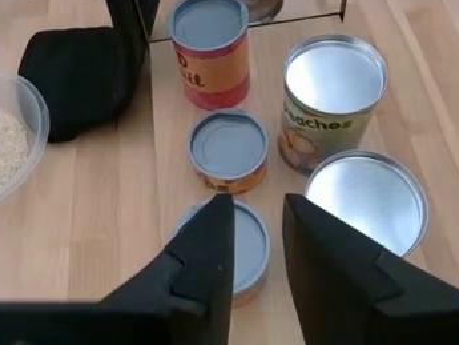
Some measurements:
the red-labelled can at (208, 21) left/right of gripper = left
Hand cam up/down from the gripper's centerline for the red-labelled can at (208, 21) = up
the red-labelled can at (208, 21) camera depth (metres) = 0.347
